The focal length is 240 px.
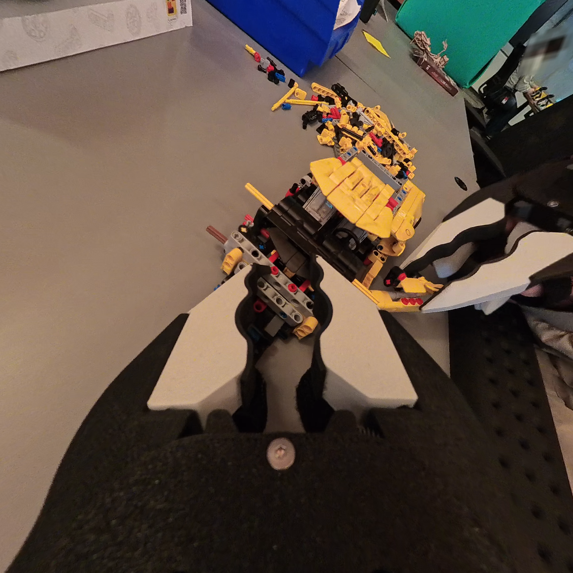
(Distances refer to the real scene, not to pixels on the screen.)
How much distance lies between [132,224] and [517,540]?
0.199 metres

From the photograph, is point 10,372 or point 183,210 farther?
point 183,210

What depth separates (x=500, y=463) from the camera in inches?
7.01

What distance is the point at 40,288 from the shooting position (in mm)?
121

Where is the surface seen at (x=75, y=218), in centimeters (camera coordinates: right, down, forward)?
(-12.4, -4.0, 14.2)

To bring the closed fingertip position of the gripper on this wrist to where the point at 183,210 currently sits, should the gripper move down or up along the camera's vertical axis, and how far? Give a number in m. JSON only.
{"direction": "up", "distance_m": 0.041}

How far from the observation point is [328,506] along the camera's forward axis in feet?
0.140

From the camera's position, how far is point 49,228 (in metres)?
0.133

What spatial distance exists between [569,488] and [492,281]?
0.182 m

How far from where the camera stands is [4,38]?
15.2 centimetres

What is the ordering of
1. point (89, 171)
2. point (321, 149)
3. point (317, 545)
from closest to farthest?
point (317, 545)
point (89, 171)
point (321, 149)

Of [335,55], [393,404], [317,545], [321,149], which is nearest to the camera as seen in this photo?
[317,545]

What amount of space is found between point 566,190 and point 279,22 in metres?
0.377

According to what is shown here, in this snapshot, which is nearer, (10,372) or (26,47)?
(10,372)

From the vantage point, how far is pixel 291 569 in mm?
37

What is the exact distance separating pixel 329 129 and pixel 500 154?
118.2 centimetres

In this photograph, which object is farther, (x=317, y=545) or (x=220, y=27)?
(x=220, y=27)

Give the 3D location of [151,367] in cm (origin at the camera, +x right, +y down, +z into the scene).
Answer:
(-4.1, 2.4, 7.2)

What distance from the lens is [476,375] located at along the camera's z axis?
0.709 feet

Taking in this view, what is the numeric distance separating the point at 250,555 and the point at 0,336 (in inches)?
5.58

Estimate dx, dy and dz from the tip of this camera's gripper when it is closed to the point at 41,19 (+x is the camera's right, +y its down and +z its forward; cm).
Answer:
(-16.6, -16.6, 1.0)

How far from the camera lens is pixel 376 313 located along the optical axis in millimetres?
94

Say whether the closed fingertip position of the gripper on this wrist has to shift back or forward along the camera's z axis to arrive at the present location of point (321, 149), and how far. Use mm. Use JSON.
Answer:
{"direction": "forward", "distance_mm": 144}

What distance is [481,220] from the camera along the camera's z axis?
18.9 cm

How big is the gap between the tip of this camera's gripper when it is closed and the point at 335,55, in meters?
0.544

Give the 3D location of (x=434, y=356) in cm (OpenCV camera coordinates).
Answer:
(14.1, 6.6, 22.9)

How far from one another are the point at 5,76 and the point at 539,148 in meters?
1.404
